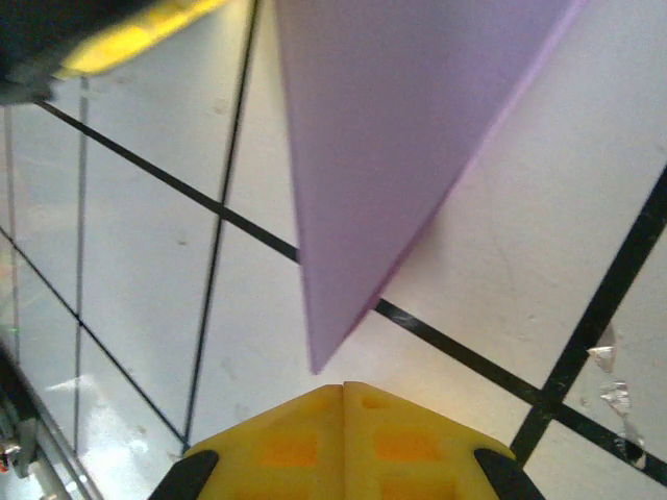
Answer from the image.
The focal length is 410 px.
Q: Is it the spot at pixel [63, 170] or the spot at pixel [241, 270] that's closer to the camera? Format: JSON
A: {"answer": "spot at pixel [241, 270]"}
Q: Who's farther from the camera here, the spot at pixel [586, 89] or the spot at pixel [276, 100]? Format: JSON
A: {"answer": "spot at pixel [276, 100]"}
Q: In terms of distance to the camera, which is greater: the spot at pixel [95, 366] or the spot at pixel [16, 344]? Format: JSON
A: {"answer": "spot at pixel [16, 344]"}
Q: How far is the spot at pixel [205, 320] from where the picture was taken (millimeters)? Roughly is fine. Format: JSON
A: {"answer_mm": 142}
Q: How much is the distance from the spot at pixel [95, 366] to the spot at pixel [276, 100] (millimeters)? Roughly is fine. Format: JSON
A: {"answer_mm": 180}
